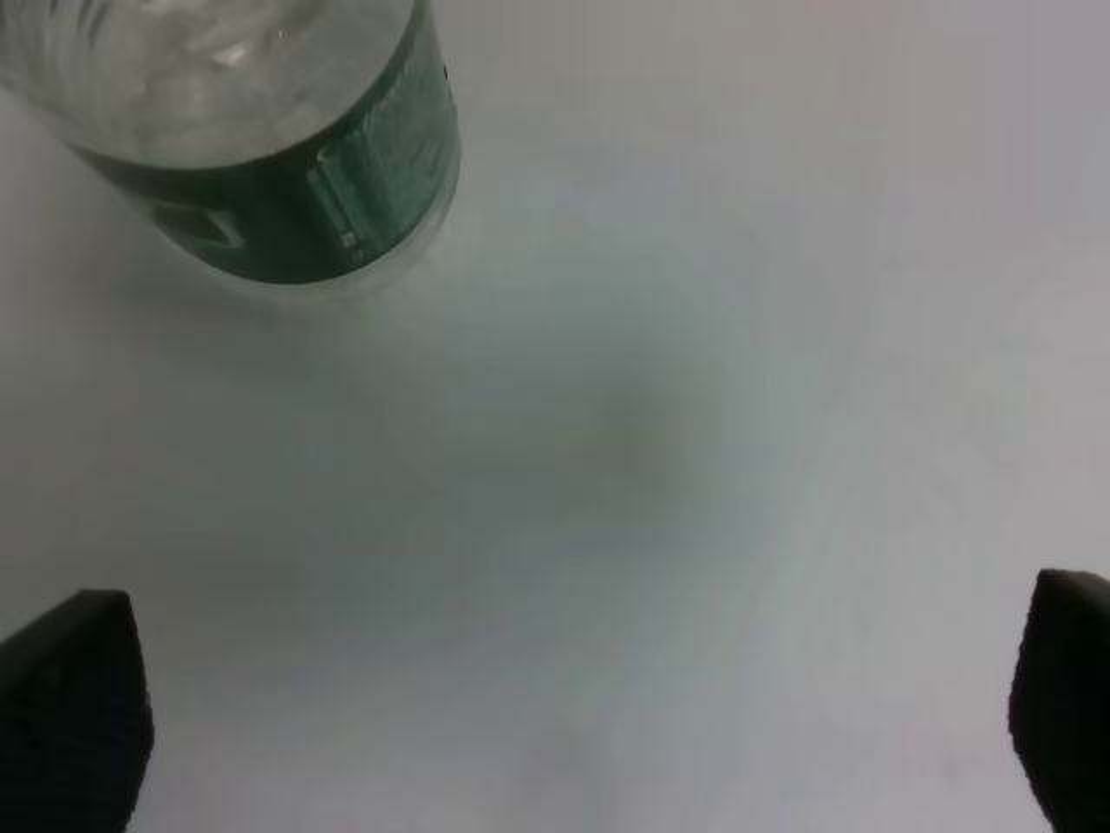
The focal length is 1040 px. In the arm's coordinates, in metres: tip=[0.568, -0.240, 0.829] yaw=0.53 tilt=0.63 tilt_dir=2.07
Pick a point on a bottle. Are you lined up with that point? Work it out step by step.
Bottle: at (280, 131)
Going straight down, the gripper lands at: (569, 687)
Offset right in the image ~ -0.037 m
Offset up in the image ~ 0.064 m
Image right, in the arm's axes = (cos(yaw), sin(yaw)) = (cos(0.53), sin(0.53)) = (0.863, 0.506)
Image up, in the arm's axes = (-sin(yaw), cos(yaw)) = (-0.506, 0.863)
Move = offset right * image right + offset up * image up = -0.037 * (0.863, 0.506) + 0.064 * (-0.506, 0.863) = (-0.064, 0.037) m
Target = tip + move = (0.568, -0.240) + (-0.064, 0.037) = (0.504, -0.203) m
Distance to move = sqrt((-0.064)**2 + 0.037**2) = 0.074 m
Lined up (within 0.02 m)? 0.074 >= 0.02, so no
